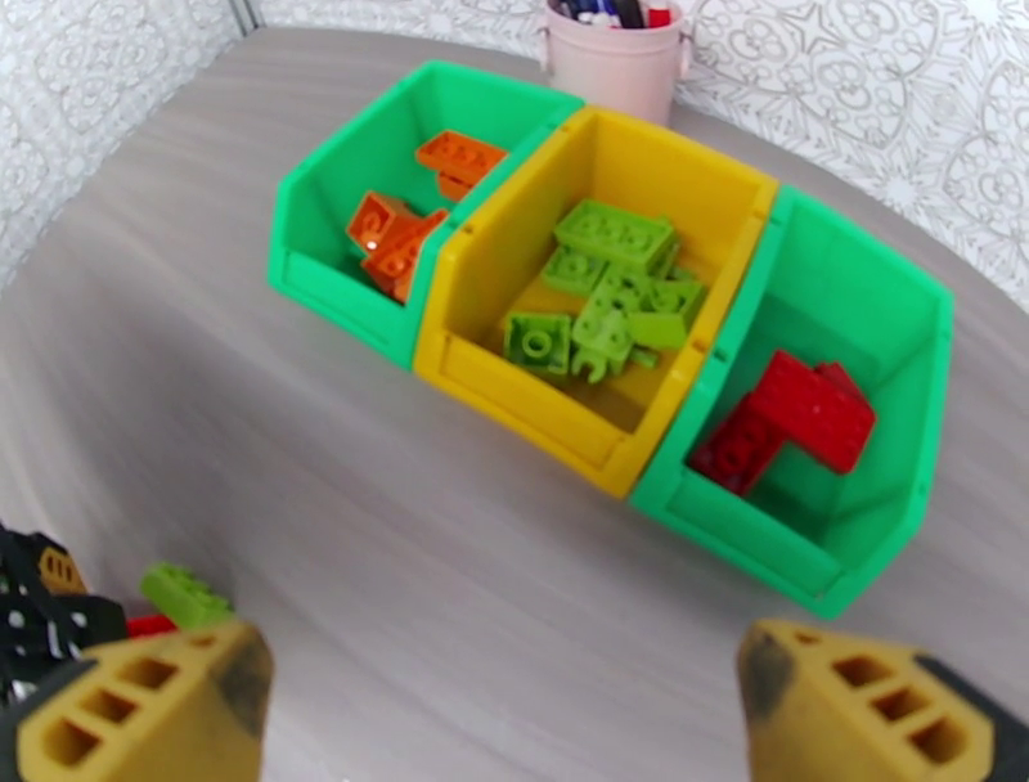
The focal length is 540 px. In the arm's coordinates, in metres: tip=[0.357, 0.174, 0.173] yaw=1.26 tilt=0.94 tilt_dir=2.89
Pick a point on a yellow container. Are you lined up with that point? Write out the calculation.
Yellow container: at (540, 394)
Spot straight below the gripper: (543, 648)
Offset right in the image: about 0.002 m
Offset up in the image: about 0.110 m
Image right, in the arm's axes = (cos(yaw), sin(yaw)) = (cos(1.26), sin(1.26)) = (0.306, 0.952)
Image up, in the arm's axes = (-sin(yaw), cos(yaw)) = (-0.952, 0.306)
Move = offset right * image right + offset up * image up = 0.002 * (0.306, 0.952) + 0.110 * (-0.952, 0.306) = (-0.104, 0.036) m
Goal = tip + move = (0.357, 0.174) + (-0.104, 0.036) = (0.253, 0.210) m
Length of the move = sqrt((-0.104)^2 + 0.036^2) = 0.110 m
Lined up (within 0.02 m)? 0.110 >= 0.02, so no
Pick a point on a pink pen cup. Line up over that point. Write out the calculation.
Pink pen cup: at (618, 64)
Spot straight below the gripper: (543, 648)
Offset right in the image: about 0.060 m
Offset up in the image: about 0.307 m
Image right, in the arm's axes = (cos(yaw), sin(yaw)) = (cos(1.26), sin(1.26)) = (0.306, 0.952)
Image up, in the arm's axes = (-sin(yaw), cos(yaw)) = (-0.952, 0.306)
Move = offset right * image right + offset up * image up = 0.060 * (0.306, 0.952) + 0.307 * (-0.952, 0.306) = (-0.274, 0.151) m
Goal = tip + move = (0.357, 0.174) + (-0.274, 0.151) = (0.083, 0.325) m
Length of the move = sqrt((-0.274)^2 + 0.151^2) = 0.313 m
Already lined up (within 0.02 m)? 0.313 >= 0.02, so no
